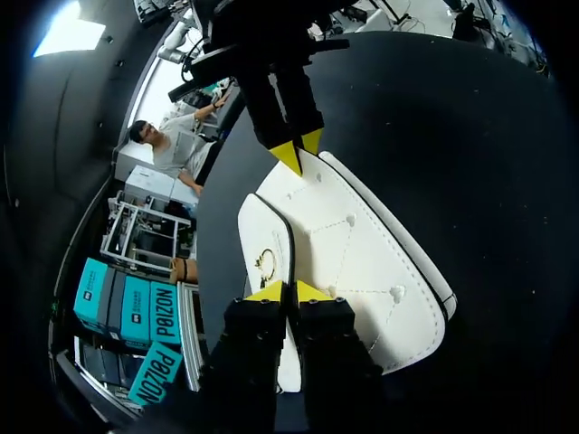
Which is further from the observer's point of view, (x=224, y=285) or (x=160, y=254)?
(x=160, y=254)

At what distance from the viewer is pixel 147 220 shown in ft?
9.629

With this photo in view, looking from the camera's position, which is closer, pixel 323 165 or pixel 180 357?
pixel 323 165

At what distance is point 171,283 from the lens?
87.8 centimetres

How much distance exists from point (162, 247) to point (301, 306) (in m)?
3.424

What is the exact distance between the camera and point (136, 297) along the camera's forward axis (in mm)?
661

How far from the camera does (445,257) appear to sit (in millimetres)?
91

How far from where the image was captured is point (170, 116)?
357.1 cm

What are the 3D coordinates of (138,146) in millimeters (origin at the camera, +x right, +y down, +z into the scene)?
(-3978, -1808, 3668)

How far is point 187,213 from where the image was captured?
339.4 cm

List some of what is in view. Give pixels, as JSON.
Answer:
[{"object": "small ring clasp", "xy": [264, 262]}]

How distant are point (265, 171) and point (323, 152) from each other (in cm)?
14.0

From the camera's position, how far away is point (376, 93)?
6.41 inches

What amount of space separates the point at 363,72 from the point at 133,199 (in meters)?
4.345

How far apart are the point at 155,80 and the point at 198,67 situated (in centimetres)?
527.7

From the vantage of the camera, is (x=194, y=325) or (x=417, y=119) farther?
(x=194, y=325)

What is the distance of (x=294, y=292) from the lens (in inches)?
4.13

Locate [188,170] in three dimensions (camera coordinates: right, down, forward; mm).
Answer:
(-817, -364, 1376)
